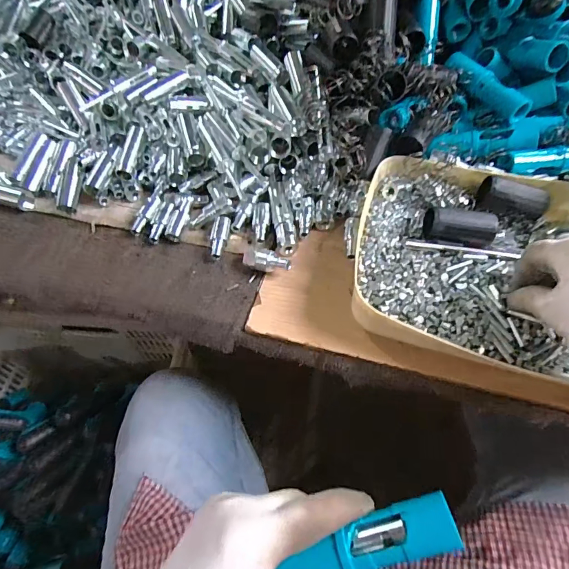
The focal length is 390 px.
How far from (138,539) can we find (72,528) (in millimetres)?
337

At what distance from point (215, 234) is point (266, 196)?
0.275ft

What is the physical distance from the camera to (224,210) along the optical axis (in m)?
0.443

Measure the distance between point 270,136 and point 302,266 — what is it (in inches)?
6.21

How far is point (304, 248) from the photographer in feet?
1.416

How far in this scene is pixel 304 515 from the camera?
8.81 inches

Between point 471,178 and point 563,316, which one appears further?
point 471,178

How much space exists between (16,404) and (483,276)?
0.879 meters

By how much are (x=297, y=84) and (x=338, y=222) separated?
7.49 inches

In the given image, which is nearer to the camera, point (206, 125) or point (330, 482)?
point (206, 125)

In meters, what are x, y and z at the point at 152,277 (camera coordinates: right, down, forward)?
(-0.144, -0.007, 0.426)

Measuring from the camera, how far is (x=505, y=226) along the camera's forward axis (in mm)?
426

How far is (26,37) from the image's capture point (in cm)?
62.1

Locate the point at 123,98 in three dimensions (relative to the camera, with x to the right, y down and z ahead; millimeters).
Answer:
(-220, -255, 533)

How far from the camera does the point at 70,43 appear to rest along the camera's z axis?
64.5 cm

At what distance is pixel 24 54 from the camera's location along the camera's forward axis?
0.603 metres

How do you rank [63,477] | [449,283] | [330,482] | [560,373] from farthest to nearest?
[330,482]
[63,477]
[449,283]
[560,373]

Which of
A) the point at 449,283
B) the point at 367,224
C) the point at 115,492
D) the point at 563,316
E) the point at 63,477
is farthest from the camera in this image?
the point at 63,477

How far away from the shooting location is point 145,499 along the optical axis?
0.405 meters

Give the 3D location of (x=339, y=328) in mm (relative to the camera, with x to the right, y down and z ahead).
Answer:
(53, 43, 375)

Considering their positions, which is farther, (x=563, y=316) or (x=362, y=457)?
(x=362, y=457)

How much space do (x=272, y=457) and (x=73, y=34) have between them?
0.882 m

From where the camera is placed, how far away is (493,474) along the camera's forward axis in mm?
484
